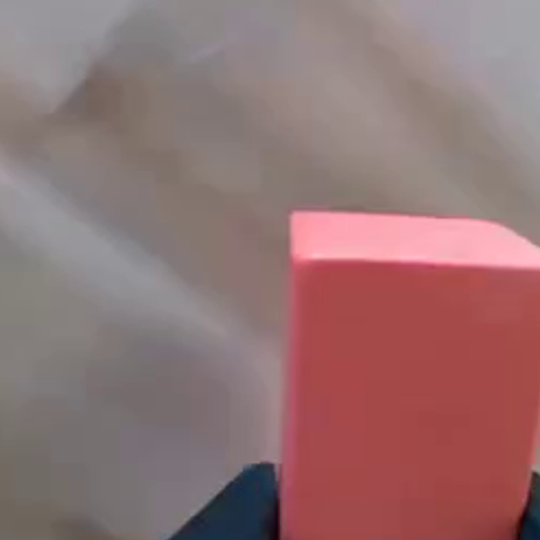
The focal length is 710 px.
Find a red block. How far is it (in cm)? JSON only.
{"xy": [423, 291], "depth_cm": 7.2}
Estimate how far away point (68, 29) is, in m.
0.105
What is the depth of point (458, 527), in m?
0.081
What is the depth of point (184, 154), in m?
0.115
